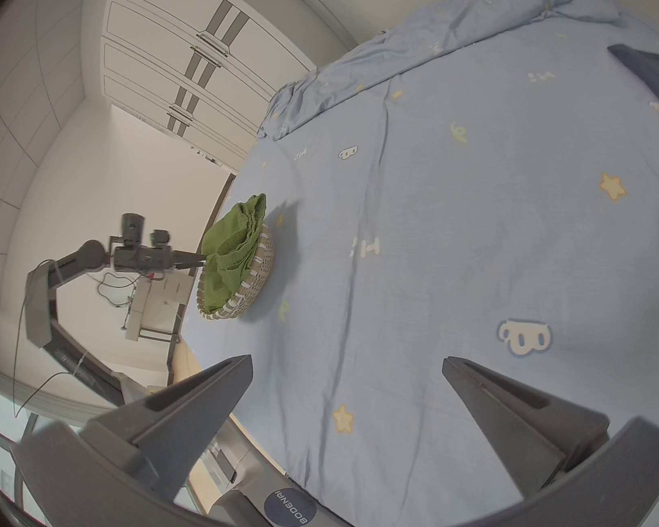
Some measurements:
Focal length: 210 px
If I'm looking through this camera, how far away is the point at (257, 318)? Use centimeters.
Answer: 43.7
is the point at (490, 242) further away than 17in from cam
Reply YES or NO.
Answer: NO
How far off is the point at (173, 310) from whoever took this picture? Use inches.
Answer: 101.2
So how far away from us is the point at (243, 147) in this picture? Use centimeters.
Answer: 171.6
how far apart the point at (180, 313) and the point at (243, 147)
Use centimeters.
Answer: 244.5
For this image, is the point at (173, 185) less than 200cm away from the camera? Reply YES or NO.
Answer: NO
